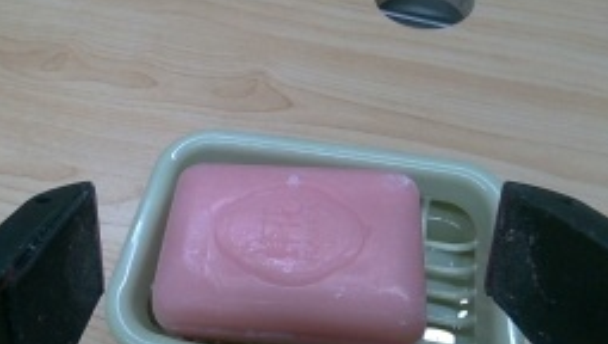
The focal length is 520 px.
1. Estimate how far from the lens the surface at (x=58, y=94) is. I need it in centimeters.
24.3
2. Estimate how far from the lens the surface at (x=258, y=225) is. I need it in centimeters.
15.3
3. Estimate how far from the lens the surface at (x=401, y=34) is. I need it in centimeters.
26.4
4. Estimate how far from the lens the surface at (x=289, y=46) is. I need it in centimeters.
26.0
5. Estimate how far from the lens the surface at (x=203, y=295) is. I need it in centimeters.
14.2
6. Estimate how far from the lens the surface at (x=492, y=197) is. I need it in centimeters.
17.2
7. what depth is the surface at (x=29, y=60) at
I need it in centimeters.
25.6
